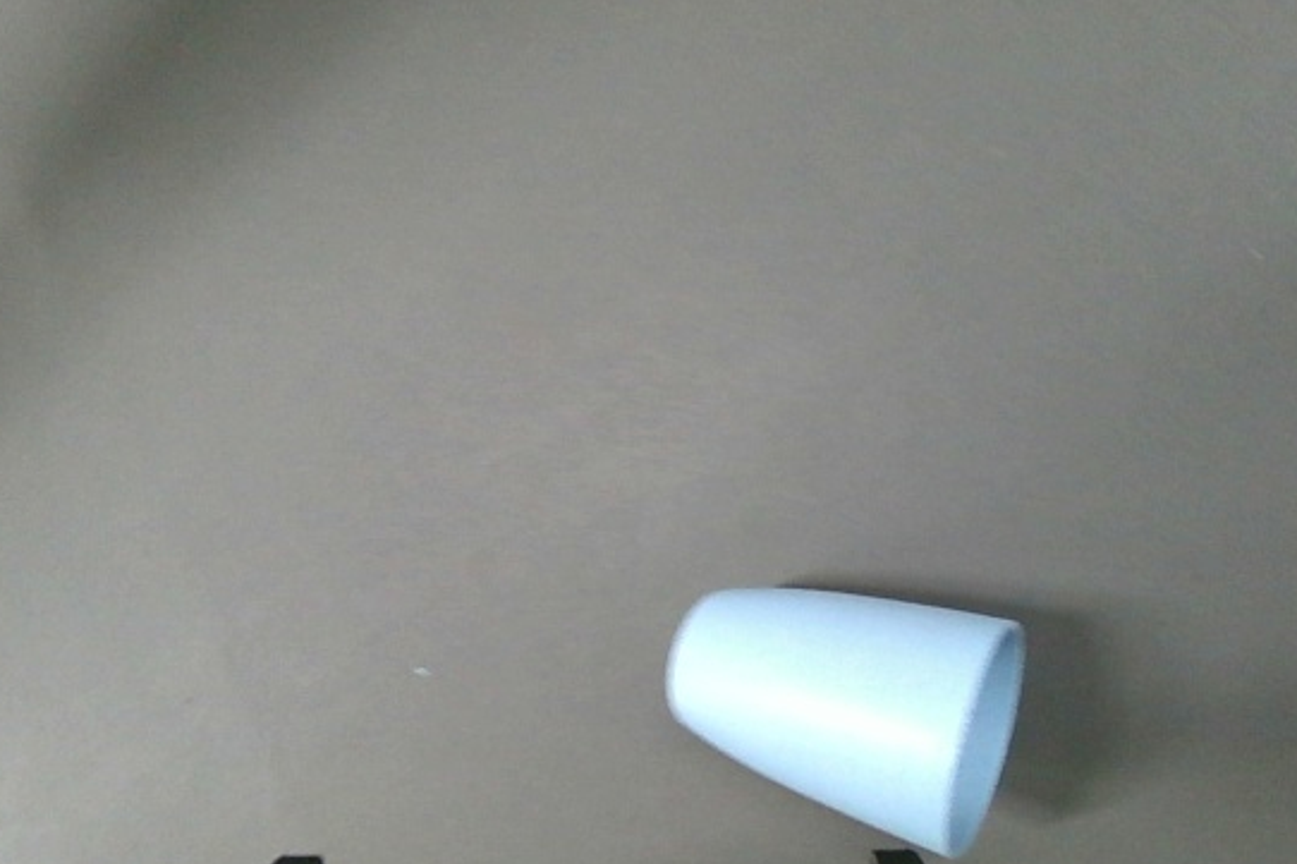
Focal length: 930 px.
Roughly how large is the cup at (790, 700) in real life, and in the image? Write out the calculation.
Real span ≈ 12.2 cm
Opposite edges: (666, 676), (1009, 744)
Span in pixels = √((1009 - 666)² + (744 - 676)²) = 350 px
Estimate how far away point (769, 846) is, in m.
0.382
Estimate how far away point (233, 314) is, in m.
0.484
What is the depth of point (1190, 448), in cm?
29.0
